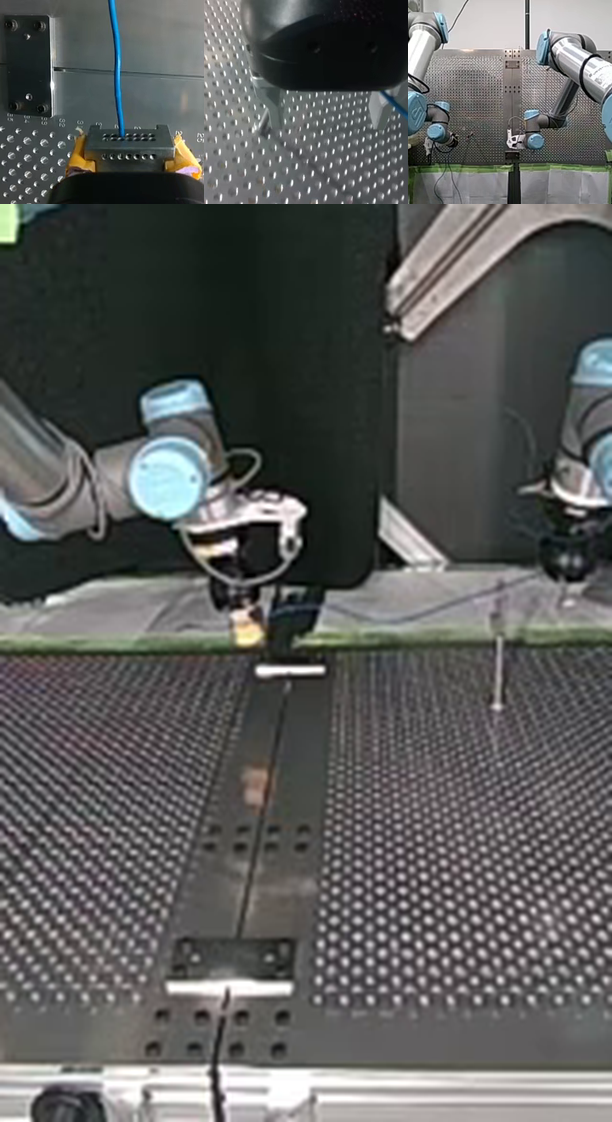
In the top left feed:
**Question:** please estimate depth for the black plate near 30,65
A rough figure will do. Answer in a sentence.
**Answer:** The depth is 264 mm.

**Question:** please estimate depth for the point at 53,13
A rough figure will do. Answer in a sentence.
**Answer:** The depth is 251 mm.

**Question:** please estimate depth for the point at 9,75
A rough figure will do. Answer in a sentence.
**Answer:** The depth is 274 mm.

